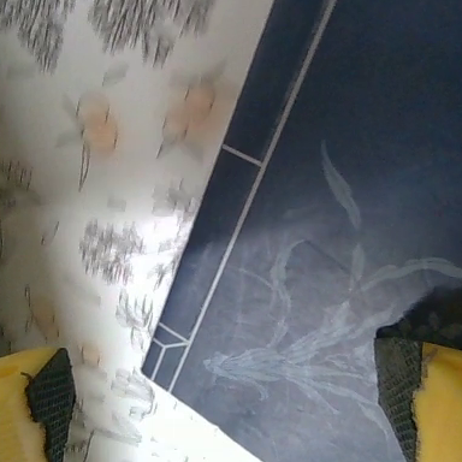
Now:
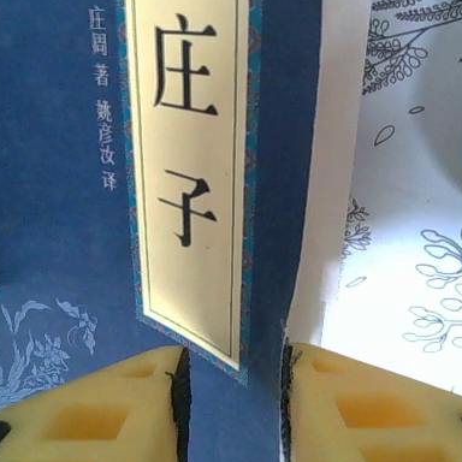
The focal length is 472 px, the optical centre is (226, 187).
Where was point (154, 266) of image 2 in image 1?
out of view
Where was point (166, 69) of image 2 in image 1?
out of view
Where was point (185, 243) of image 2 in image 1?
out of view
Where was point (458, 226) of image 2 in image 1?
out of view
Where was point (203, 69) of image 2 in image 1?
out of view
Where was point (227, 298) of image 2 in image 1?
out of view
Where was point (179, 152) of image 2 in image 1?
out of view
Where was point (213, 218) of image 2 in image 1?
out of view
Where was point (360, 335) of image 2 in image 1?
out of view
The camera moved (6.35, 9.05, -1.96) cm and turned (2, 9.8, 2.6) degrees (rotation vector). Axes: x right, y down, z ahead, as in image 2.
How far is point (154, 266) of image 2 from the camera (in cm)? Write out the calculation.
Same point in image 1: out of view, so can't triangulate
Estimated depth ≈ 11.0 cm
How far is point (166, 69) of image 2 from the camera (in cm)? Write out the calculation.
Same point in image 1: out of view, so can't triangulate
Estimated depth ≈ 9.5 cm
